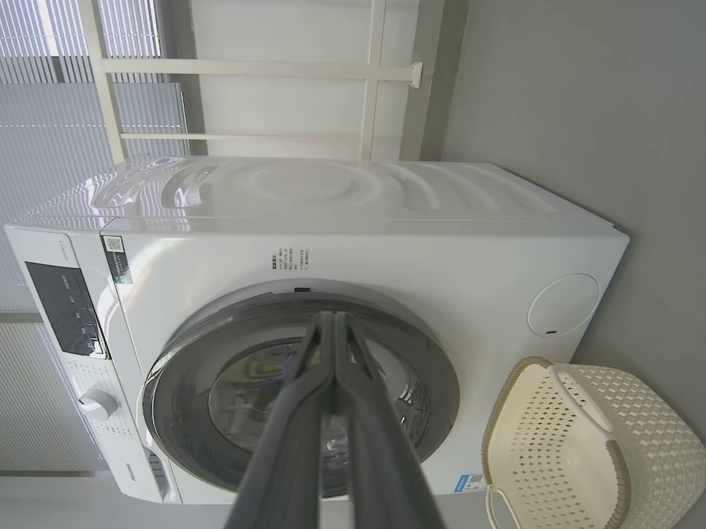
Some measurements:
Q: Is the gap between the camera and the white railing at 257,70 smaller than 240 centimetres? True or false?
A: true
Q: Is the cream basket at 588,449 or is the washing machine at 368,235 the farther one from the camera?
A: the cream basket
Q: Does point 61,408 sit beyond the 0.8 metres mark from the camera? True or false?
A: true
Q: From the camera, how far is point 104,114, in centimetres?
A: 99.1 centimetres
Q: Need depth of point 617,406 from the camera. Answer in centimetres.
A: 40.9 centimetres
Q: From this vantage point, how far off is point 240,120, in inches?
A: 44.6 inches
